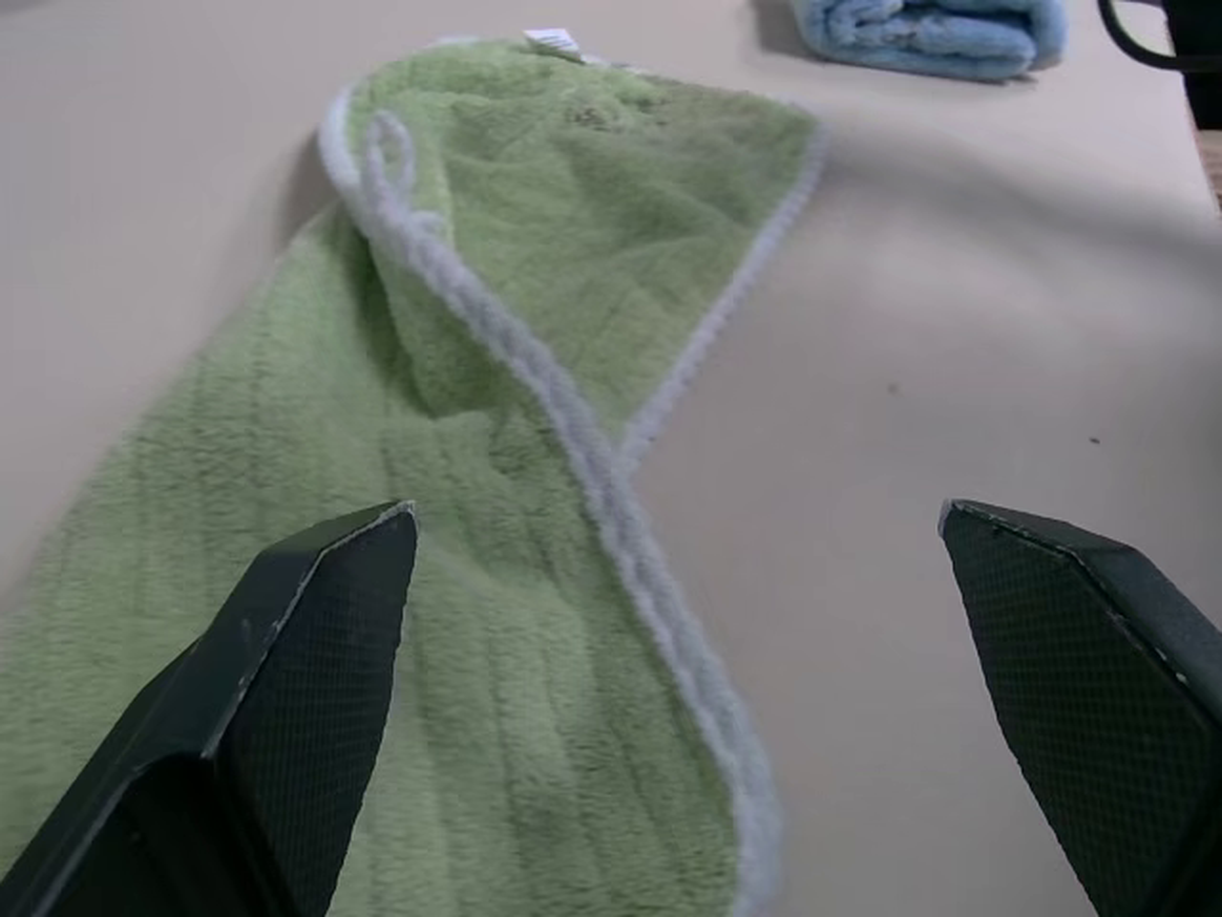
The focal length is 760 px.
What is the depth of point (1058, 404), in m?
0.226
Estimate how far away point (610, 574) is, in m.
0.164
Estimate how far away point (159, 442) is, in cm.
17.5
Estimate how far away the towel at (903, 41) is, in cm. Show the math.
True size ≈ 14.6 cm
Endpoints: (806, 41), (1064, 41)
Size in pixels = 1064 - 806 = 258 px
Depth = focal length × true size / size in pixels = 760 × 14.6 / 258 = 43.0 cm
